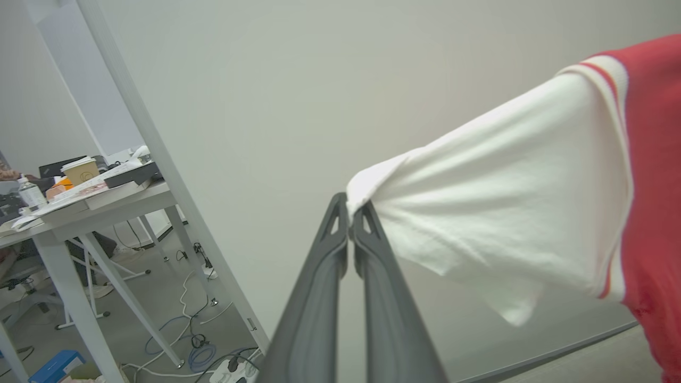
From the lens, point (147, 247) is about 245 cm away.
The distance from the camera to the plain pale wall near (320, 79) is 37 cm.
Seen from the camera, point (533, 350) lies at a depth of 52 cm.
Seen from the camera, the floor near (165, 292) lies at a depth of 166 cm.
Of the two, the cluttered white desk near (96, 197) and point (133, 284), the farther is point (133, 284).
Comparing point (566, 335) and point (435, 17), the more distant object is point (566, 335).
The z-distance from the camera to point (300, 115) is 38 cm.
